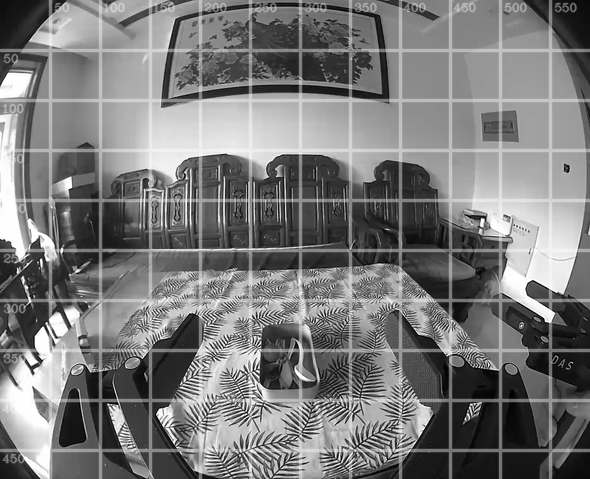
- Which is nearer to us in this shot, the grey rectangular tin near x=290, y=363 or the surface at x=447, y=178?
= grey rectangular tin near x=290, y=363
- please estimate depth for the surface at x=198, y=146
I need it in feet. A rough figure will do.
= 5
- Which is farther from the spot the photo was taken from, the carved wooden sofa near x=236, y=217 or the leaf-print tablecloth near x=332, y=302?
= carved wooden sofa
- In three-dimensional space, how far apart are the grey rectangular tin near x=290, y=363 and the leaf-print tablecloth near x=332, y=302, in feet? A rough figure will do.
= 1
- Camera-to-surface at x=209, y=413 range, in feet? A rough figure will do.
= 1
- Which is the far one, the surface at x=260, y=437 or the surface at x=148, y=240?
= surface at x=148, y=240
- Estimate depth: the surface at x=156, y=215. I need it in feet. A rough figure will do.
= 5
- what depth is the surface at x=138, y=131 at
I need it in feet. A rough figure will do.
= 4
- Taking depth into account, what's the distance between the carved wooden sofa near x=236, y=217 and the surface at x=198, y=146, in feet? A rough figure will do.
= 2
